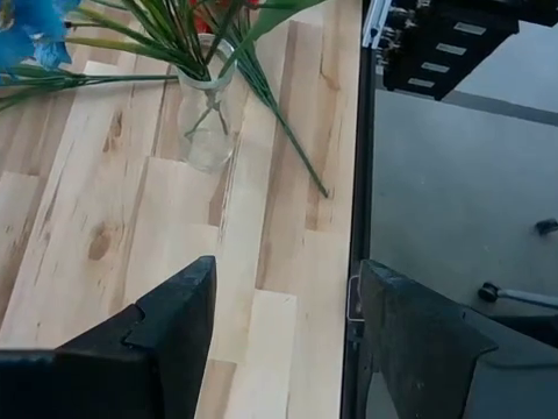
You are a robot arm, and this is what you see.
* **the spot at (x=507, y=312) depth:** 132 centimetres
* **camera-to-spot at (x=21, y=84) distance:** 37 centimetres
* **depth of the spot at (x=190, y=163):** 39 centimetres
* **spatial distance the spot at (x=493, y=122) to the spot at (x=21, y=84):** 170 centimetres
